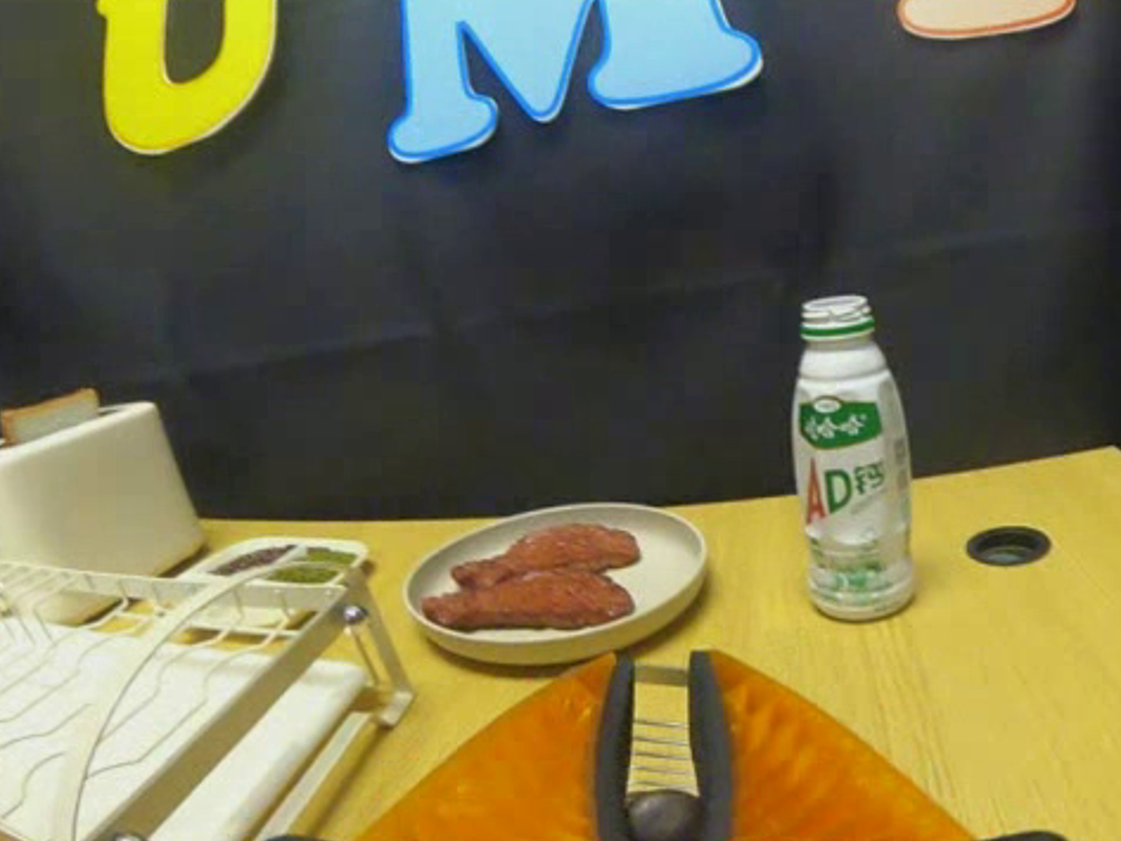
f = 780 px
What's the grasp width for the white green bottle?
The width across the white green bottle works out to 0.061m.
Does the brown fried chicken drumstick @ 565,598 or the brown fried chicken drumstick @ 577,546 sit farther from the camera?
Of the brown fried chicken drumstick @ 565,598 and the brown fried chicken drumstick @ 577,546, the one with the larger depth is the brown fried chicken drumstick @ 577,546.
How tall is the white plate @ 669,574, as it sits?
The white plate @ 669,574 rises 0.032m from the tabletop.
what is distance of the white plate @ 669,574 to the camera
Looking through the camera, the white plate @ 669,574 is about 0.491m away.
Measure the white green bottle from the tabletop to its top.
As it sits, the white green bottle is 0.197m tall.
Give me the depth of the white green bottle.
The white green bottle appears at a camera distance of 0.382m.
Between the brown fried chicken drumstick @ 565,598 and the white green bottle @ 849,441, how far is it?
The estimated distance from the brown fried chicken drumstick @ 565,598 to the white green bottle @ 849,441 is 0.209m.
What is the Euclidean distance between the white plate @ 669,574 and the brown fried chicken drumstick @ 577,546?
Measured point to point, the white plate @ 669,574 and the brown fried chicken drumstick @ 577,546 are 0.076m apart.
